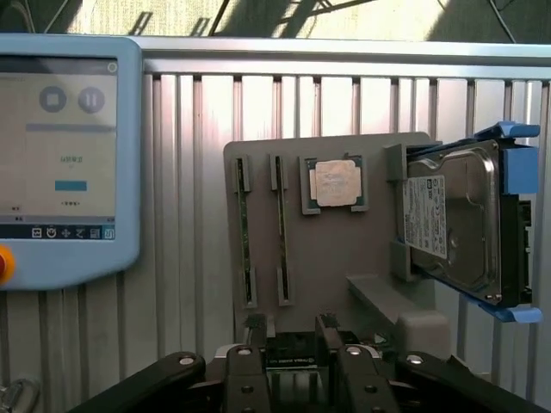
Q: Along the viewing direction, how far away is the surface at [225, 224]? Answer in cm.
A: That's 34 cm.
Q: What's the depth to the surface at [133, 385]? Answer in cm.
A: Depth: 8 cm.
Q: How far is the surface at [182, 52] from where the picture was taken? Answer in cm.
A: That's 33 cm.
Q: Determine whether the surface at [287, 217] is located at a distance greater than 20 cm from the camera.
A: Yes.
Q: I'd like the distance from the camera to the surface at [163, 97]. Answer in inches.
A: Around 13 in.
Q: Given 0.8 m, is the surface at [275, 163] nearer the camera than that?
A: Yes.
